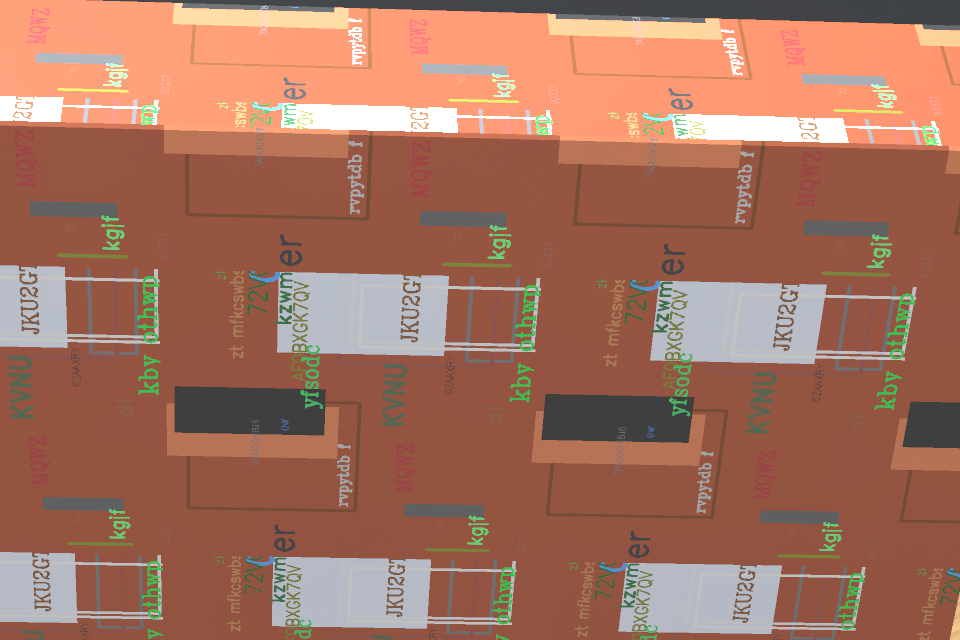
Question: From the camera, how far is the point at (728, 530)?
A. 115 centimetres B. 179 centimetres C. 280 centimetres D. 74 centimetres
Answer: D

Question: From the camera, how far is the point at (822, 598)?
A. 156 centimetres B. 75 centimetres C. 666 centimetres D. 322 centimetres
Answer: B

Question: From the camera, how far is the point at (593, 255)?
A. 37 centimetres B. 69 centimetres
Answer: B

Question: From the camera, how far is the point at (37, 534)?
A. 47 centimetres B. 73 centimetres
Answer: B

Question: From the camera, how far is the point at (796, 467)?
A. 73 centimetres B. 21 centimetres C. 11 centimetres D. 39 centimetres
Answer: A

